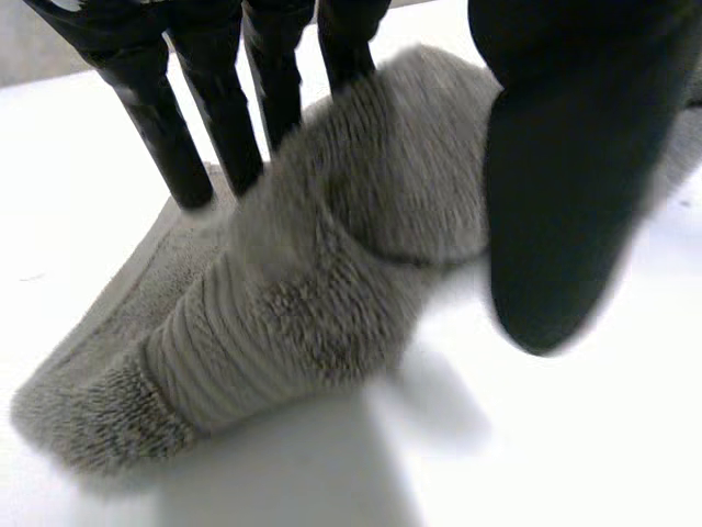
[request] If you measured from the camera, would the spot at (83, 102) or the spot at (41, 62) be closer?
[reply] The spot at (83, 102).
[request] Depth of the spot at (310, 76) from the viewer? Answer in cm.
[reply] Approximately 55.3cm.
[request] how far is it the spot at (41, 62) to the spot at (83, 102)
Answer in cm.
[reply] Approximately 20.4cm.
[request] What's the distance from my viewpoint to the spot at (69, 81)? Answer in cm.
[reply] Approximately 59.3cm.
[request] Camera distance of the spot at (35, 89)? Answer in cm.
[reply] Approximately 57.9cm.
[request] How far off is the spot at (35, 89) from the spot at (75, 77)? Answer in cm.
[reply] Approximately 5.5cm.
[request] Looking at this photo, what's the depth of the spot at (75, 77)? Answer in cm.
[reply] Approximately 61.2cm.
